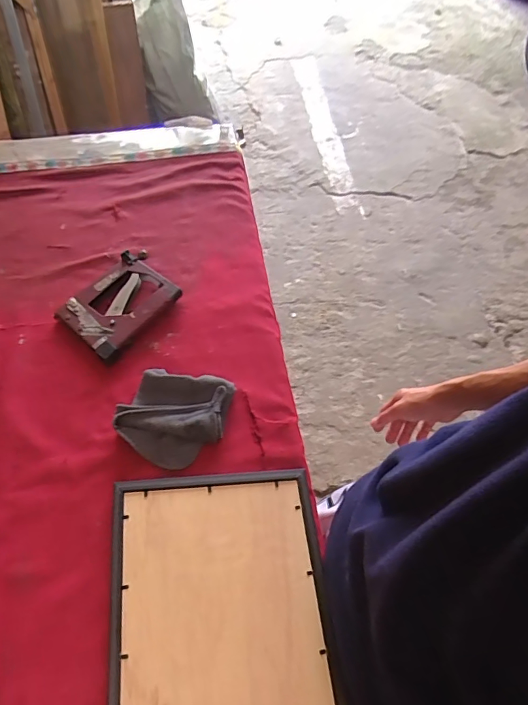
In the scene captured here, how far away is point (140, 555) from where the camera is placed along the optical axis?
0.48m

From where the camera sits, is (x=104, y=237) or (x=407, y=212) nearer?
(x=104, y=237)

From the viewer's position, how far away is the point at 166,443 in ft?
1.85

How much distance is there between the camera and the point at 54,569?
0.47 metres

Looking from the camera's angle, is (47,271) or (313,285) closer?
(47,271)

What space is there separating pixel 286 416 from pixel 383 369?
1.11 metres

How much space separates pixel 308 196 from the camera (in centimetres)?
215.5

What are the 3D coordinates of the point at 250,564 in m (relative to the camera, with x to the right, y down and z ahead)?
(-0.019, 0.245, 0.495)

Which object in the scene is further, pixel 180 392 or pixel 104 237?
pixel 104 237

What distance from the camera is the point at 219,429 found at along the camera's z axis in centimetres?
58.0

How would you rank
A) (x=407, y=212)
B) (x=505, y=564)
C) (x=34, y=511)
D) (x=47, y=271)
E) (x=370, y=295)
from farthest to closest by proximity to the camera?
(x=407, y=212), (x=370, y=295), (x=47, y=271), (x=34, y=511), (x=505, y=564)

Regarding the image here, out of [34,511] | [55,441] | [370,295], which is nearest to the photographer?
[34,511]

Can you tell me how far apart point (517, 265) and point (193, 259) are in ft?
5.69

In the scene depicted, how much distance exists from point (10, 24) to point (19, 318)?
4.364 feet

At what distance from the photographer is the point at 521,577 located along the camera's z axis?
0.23 metres

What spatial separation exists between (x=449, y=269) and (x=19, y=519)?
1.91 m

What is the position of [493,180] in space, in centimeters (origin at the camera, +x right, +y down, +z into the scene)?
(105.0, -79.2, 233.4)

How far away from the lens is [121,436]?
0.56 metres

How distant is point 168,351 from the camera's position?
2.161 feet

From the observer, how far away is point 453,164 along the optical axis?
2.38m

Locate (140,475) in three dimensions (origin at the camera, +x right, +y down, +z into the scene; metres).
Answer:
(-0.163, 0.160, 0.546)

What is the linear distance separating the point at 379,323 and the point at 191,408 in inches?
51.89

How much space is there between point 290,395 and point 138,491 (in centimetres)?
24.8
